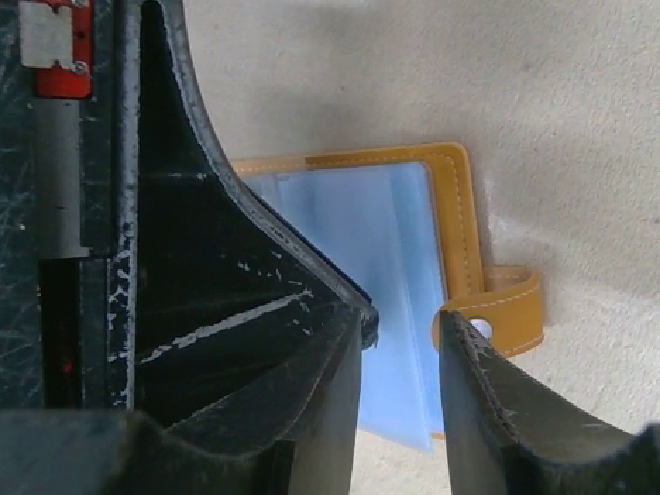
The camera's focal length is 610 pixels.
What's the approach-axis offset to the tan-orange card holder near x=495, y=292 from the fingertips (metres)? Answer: 0.028
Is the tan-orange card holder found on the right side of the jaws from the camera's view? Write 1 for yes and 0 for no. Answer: 1
